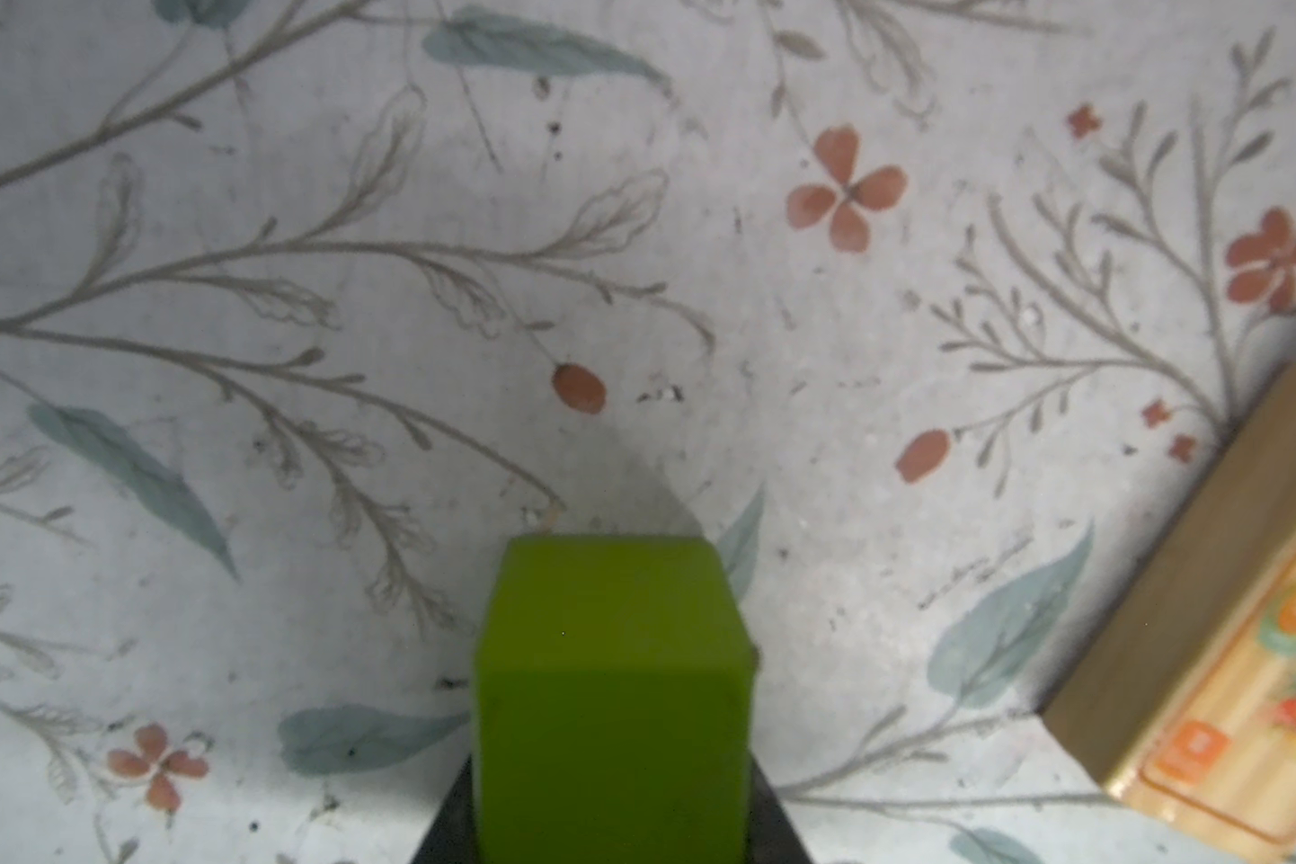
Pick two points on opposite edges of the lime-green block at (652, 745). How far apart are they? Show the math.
Physical size ≈ 2.8 cm
Opposite edges: (477, 745), (748, 745)
Apparent size = 748 - 477 = 271 px
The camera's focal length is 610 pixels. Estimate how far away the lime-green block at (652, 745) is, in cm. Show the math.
Distance from the camera = focal length × physical size / apparent size = 610 × 2.8 / 271 = 6.3 cm
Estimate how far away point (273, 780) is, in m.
0.099
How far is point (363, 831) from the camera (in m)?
0.101
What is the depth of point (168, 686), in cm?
9.6
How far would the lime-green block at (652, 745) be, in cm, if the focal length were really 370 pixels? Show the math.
Distance from the camera = focal length × physical size / apparent size = 370 × 2.8 / 271 = 3.8 cm
